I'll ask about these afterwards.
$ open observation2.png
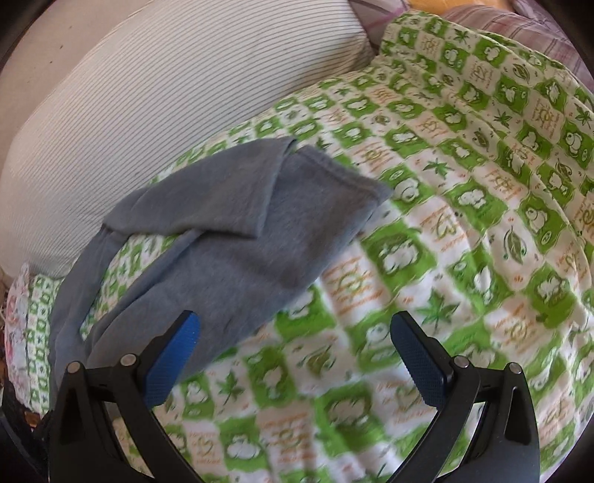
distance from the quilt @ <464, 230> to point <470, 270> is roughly 31 mm
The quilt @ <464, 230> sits 135 mm from the camera.
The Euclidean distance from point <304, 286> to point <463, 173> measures 172 mm.
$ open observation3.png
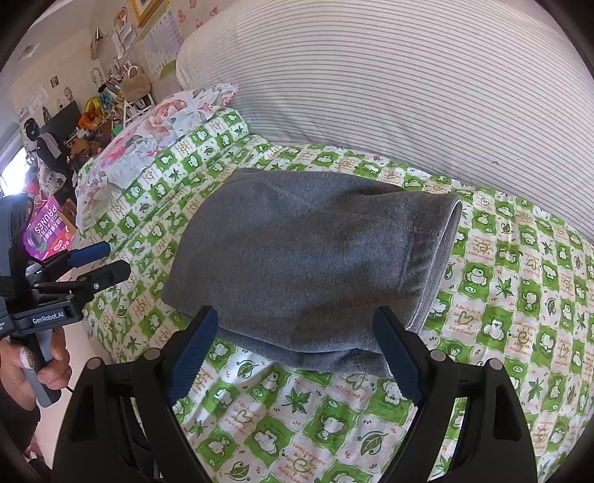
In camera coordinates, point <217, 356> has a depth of 226 mm.
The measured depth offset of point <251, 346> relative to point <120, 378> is 156 mm.
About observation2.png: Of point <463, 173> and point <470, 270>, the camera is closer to point <470, 270>.
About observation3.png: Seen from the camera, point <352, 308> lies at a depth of 178 mm.
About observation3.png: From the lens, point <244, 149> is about 445 mm away.
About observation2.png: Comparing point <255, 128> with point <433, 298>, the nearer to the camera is point <433, 298>.
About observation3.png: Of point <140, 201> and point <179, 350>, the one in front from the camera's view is point <179, 350>.
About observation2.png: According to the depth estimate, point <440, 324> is 119 mm from the camera.
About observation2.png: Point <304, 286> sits 165 mm from the camera.
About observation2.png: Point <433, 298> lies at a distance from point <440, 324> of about 18 mm.
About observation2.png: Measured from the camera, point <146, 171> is 420 mm away.
